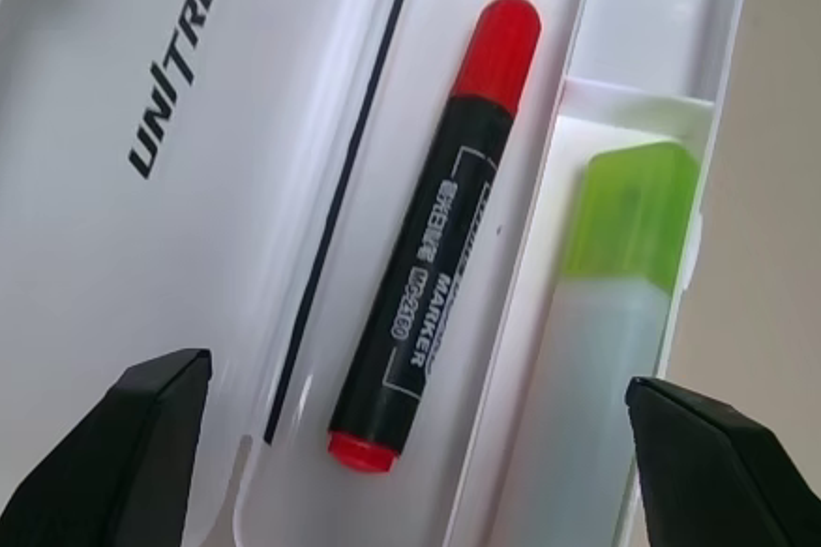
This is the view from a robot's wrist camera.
**Question:** What's the grasp width for the lime-green cap at (640, 190)?
**Answer:** I'd estimate 2.6 cm.

**Question:** Estimate the camera's range to the lime-green cap at (640, 190).
**Answer:** Depth: 16.9 cm.

